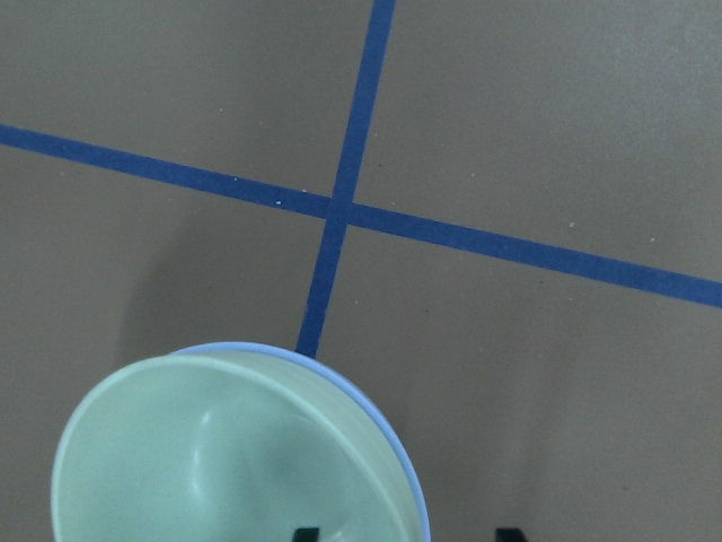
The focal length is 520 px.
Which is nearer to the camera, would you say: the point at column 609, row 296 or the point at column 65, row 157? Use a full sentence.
Comparing how far the point at column 609, row 296 and the point at column 65, row 157 are from the camera, the nearer is the point at column 609, row 296.
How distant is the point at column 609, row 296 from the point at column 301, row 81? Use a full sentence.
The distance separating the point at column 301, row 81 and the point at column 609, row 296 is roughly 16.4 cm.
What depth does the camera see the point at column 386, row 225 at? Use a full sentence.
From the lens, the point at column 386, row 225 is about 23.1 cm away.
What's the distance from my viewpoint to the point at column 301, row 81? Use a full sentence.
The distance between the lens and the point at column 301, row 81 is 23.8 cm.
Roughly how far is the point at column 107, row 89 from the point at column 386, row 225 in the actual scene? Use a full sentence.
The segment joining the point at column 107, row 89 and the point at column 386, row 225 has a length of 15.2 cm.
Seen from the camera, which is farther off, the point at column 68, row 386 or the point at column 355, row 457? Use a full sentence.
Between the point at column 68, row 386 and the point at column 355, row 457, the greater distance from the camera belongs to the point at column 68, row 386.
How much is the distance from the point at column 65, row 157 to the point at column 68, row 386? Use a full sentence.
The estimated distance from the point at column 68, row 386 to the point at column 65, row 157 is 11.2 cm.
